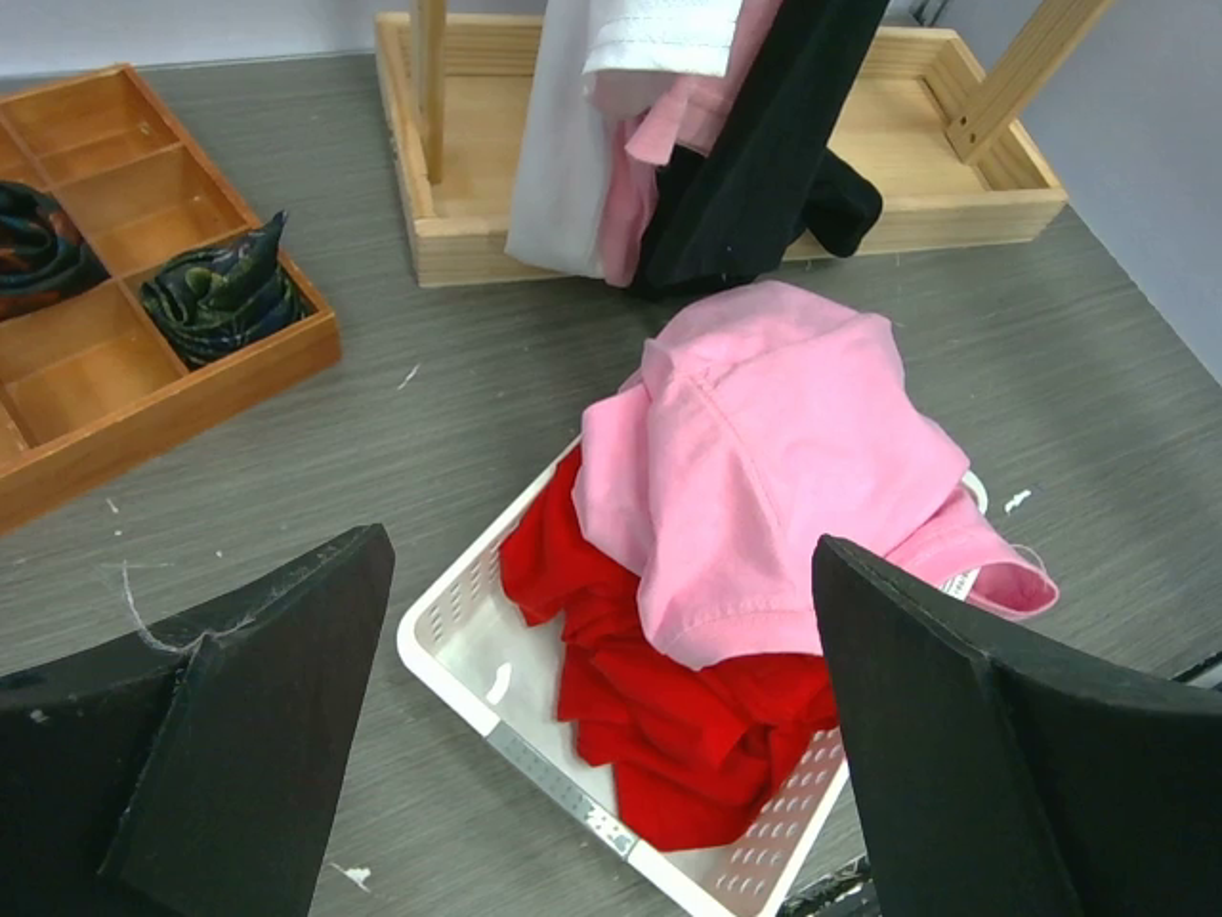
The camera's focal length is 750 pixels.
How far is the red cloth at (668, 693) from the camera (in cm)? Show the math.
Physical size ≈ 19.0 cm
Endpoints: (500, 551), (778, 787)
Size in pixels = √((778 − 500)² + (787 − 551)²) = 365 px
Distance from the camera = focal length × physical size / size in pixels = 750 × 19.0 / 365 = 39.0 cm
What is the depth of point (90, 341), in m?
0.451
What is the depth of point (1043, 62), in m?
0.629
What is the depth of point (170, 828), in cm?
7.5
